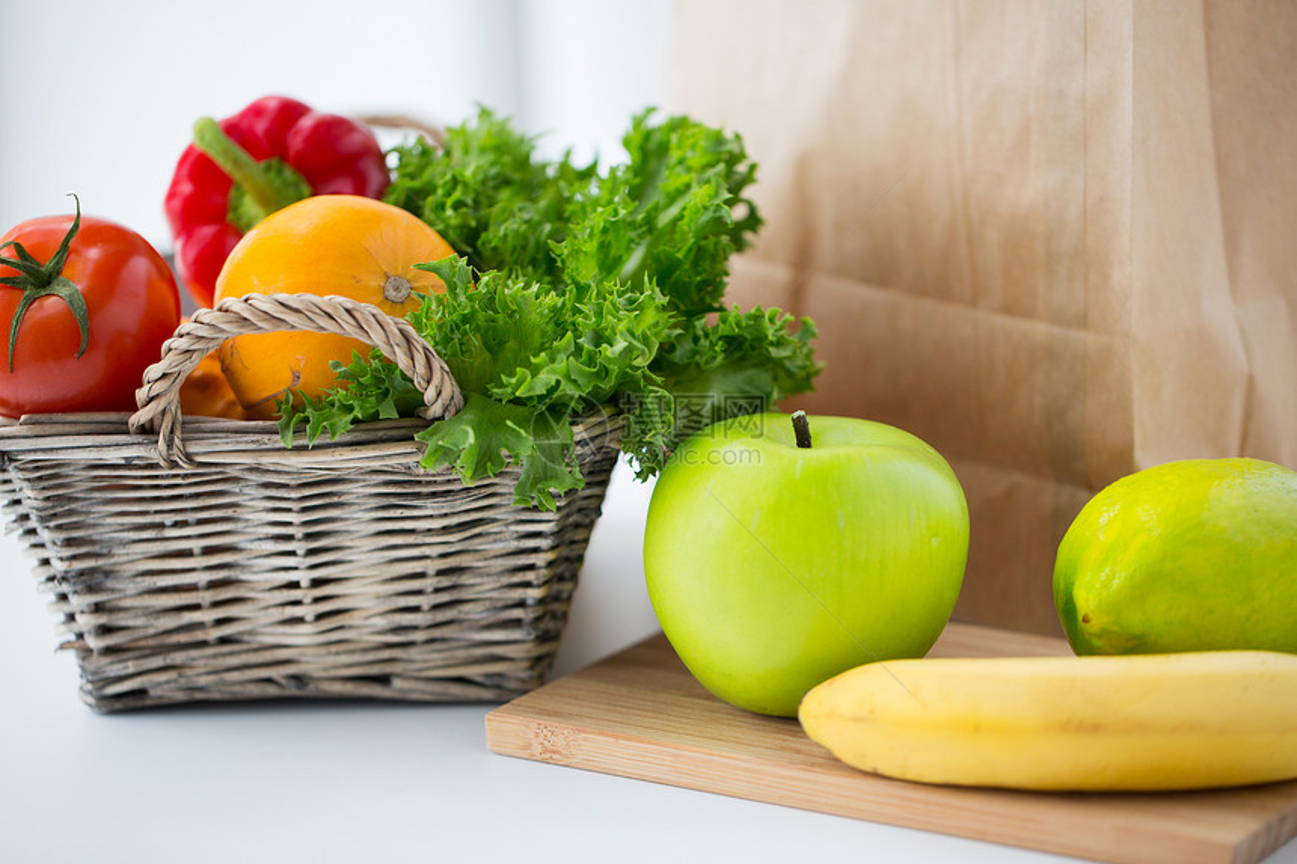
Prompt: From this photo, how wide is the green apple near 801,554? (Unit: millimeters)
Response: 90 mm.

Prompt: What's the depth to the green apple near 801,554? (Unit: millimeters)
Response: 416 mm.

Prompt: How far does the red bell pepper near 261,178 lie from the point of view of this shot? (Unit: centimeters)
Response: 57.8 cm.

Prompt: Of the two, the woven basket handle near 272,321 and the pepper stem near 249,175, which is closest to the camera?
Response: The woven basket handle.

